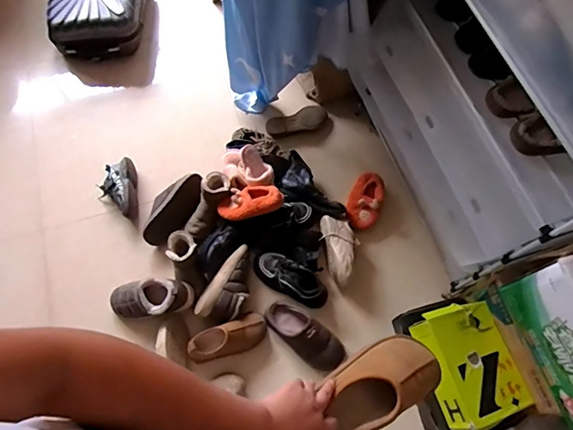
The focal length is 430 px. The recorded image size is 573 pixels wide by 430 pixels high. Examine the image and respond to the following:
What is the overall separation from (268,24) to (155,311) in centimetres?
96.7

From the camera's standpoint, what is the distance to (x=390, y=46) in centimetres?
126.5

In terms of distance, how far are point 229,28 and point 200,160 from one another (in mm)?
505

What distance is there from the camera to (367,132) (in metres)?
1.761

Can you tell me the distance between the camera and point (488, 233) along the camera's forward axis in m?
1.050

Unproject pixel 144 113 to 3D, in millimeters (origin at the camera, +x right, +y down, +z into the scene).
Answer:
(-611, -438, 1822)

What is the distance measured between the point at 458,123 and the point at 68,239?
1429mm

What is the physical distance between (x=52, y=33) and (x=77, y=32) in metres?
0.119

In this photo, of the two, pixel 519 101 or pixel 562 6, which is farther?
pixel 519 101

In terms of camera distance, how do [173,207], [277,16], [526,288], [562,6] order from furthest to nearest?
[173,207] → [277,16] → [526,288] → [562,6]

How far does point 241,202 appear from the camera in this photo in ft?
4.875

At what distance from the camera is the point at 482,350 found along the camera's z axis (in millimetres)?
1207

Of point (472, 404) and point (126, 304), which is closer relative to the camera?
point (472, 404)

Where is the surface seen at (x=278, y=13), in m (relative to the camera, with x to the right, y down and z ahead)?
(-0.025, -0.615, 1.282)

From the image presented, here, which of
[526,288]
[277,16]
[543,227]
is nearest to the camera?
[543,227]

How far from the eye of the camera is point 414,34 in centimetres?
119.8

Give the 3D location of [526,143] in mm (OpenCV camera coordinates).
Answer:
(566, -168, 992)

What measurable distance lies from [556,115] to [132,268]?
135.9 centimetres

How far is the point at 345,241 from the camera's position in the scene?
1.466 m

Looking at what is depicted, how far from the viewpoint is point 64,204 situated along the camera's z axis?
5.539ft

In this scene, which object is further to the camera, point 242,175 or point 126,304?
point 242,175

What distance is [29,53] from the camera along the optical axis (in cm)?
210.7

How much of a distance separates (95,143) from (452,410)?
65.10 inches
